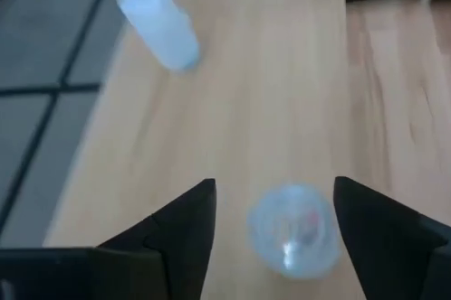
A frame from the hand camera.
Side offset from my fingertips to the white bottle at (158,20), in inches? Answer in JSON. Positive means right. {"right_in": -2.7}
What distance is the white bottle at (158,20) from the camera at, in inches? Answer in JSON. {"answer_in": 7.5}
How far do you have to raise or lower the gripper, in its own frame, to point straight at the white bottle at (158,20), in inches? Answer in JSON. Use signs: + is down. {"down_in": -2.5}
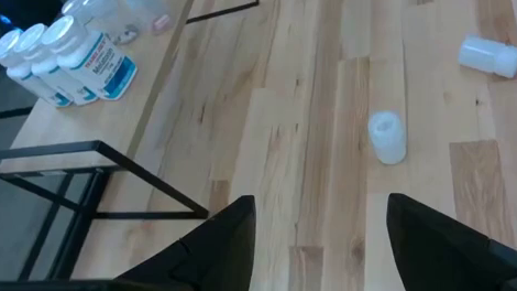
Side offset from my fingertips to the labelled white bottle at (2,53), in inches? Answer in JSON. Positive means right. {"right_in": -12.2}
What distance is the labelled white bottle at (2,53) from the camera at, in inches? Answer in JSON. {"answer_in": 14.5}
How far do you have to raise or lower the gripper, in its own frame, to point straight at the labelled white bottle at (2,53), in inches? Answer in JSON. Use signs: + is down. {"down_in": -0.9}
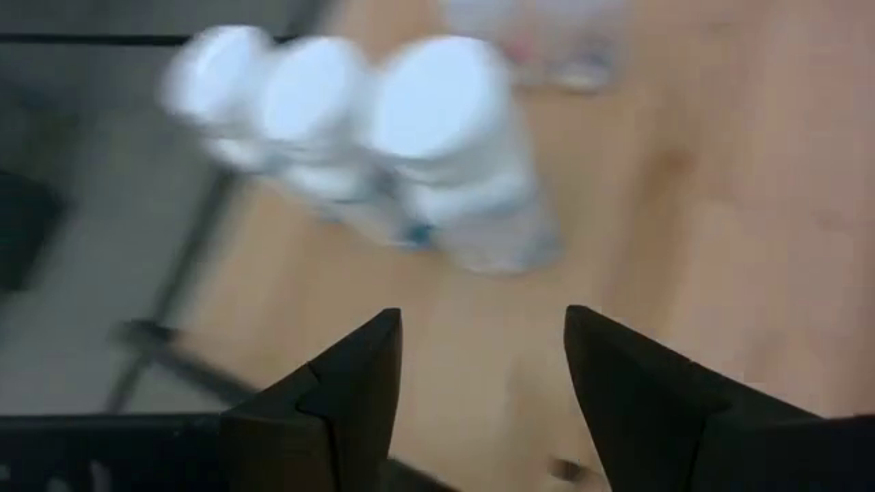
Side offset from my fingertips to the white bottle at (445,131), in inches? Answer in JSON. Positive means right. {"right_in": -0.4}
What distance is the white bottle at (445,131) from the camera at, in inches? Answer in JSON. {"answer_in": 4.5}
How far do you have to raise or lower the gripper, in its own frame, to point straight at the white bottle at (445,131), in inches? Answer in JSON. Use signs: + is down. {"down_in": -1.8}
